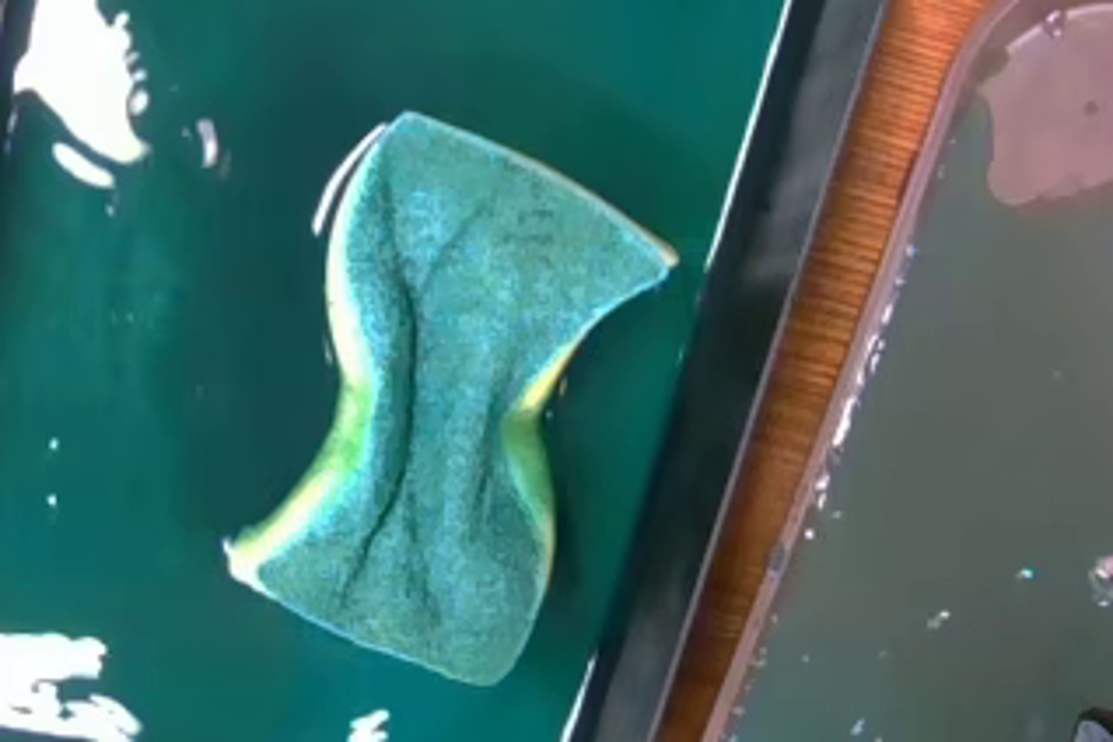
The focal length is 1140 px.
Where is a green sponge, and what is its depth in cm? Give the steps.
Position in the image: (484, 260)
Opposite edges: (346, 634), (531, 161)
Size in the image = √((531 - 346)² + (634 - 161)²) = 508 px
Physical size ≈ 11.0 cm
Depth = focal length · physical size / size in the image = 1140 · 11.0 / 508 = 24.7 cm
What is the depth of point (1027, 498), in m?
0.28
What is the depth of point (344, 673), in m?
0.28
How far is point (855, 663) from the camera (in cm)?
29.1
